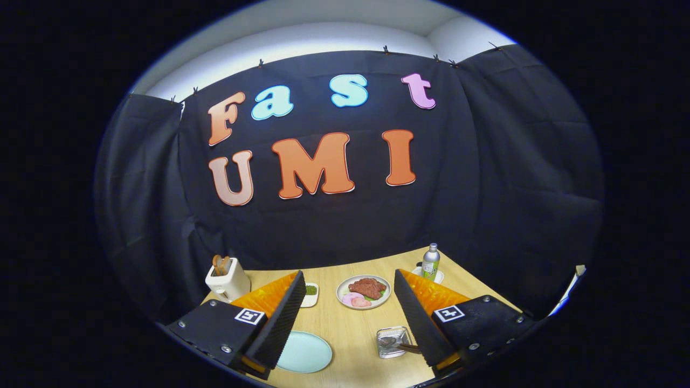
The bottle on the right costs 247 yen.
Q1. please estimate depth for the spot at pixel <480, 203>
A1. ~85.2 centimetres

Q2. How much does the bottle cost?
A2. 247 yen

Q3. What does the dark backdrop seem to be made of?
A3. black fabric

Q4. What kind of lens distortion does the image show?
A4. round fisheye distortion

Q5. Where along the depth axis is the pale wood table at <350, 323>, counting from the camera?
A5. ~41.3 centimetres

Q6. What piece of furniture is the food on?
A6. table

